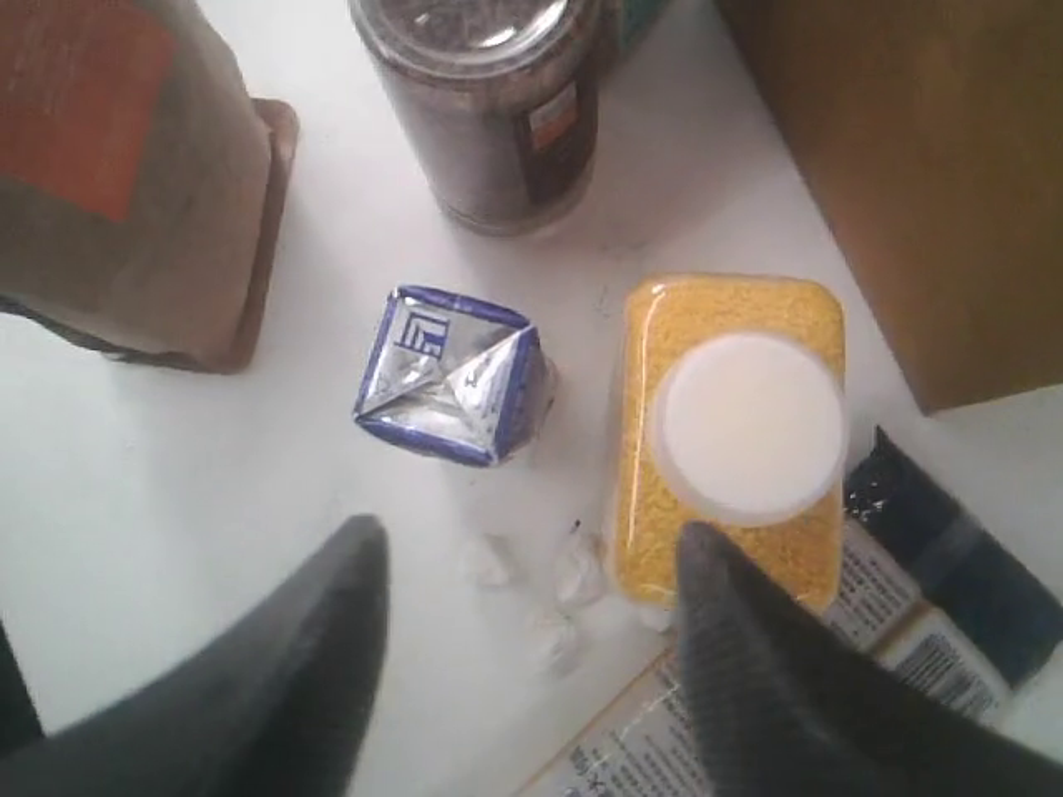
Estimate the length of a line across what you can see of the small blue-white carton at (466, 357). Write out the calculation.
Physical size ~ 4.7 cm
Opposite edges: (434, 457), (485, 301)
Size in pixels = sqrt((485 - 434)**2 + (457 - 301)**2) = 164 px
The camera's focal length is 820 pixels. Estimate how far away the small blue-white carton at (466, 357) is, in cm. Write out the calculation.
Distance from the camera = focal length * physical size / size in pixels = 820 * 4.7 / 164 = 23.5 cm
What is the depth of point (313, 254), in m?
0.351
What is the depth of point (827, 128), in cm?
30.2
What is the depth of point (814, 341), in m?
0.197
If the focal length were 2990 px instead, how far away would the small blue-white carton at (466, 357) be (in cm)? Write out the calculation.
Distance from the camera = focal length * physical size / size in pixels = 2990 * 4.7 / 164 = 85.7 cm
